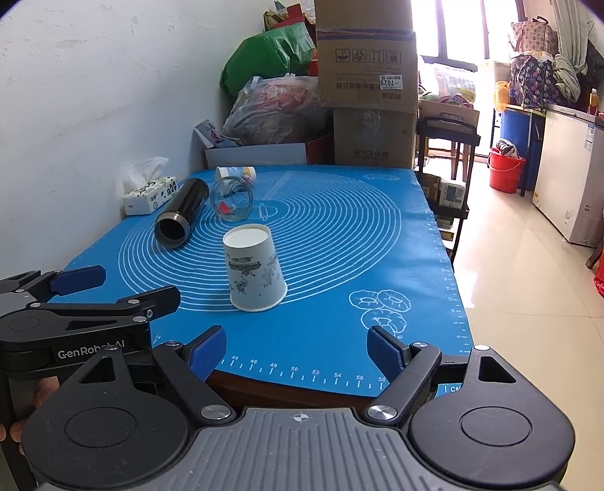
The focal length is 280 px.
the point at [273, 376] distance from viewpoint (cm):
23
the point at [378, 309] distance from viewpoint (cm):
29
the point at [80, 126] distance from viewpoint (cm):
41
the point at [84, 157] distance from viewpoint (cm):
45
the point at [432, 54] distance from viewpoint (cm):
210
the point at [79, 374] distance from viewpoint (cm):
6
